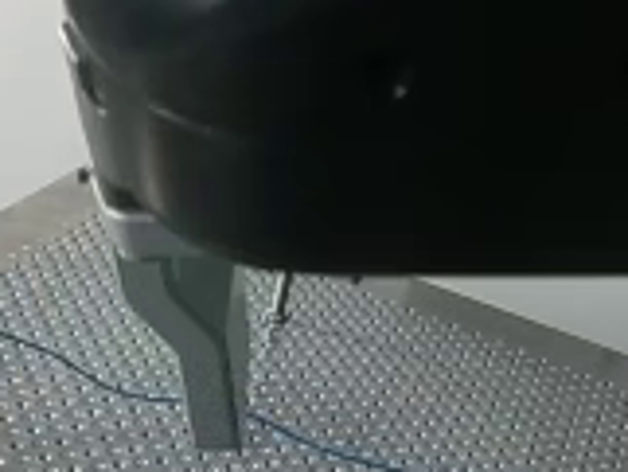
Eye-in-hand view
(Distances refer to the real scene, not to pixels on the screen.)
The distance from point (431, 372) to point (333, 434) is 14 cm.
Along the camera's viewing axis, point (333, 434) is 82 cm out.
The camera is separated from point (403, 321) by 100 cm.
